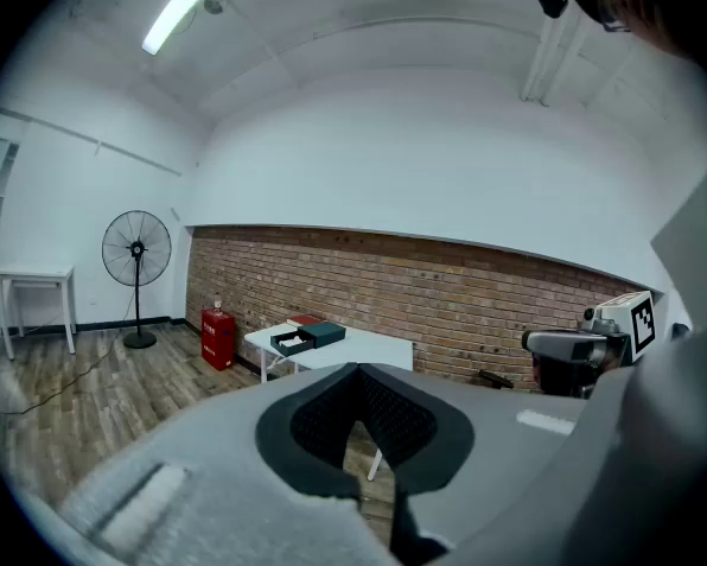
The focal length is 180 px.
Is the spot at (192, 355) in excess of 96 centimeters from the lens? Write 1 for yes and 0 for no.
1
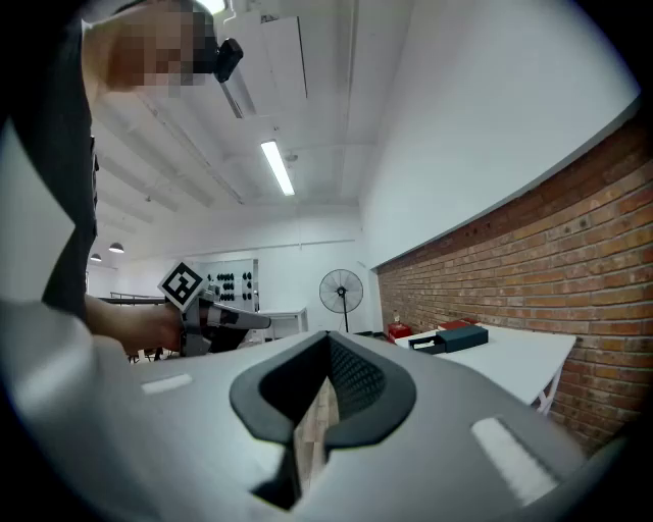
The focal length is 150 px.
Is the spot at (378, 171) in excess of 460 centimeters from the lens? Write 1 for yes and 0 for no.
0
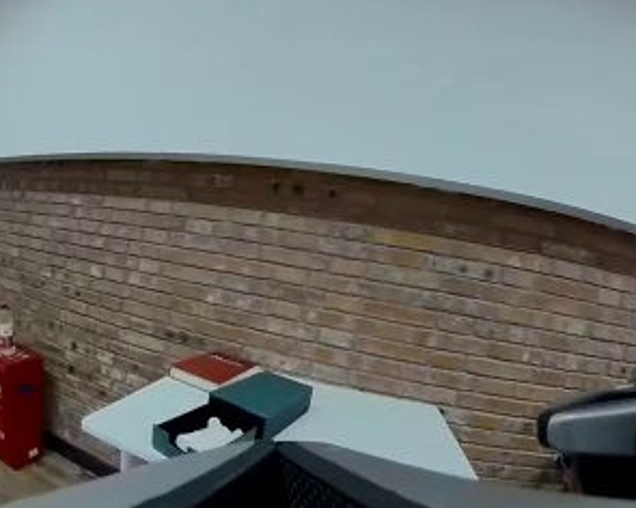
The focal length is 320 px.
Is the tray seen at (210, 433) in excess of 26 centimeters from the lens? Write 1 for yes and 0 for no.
1
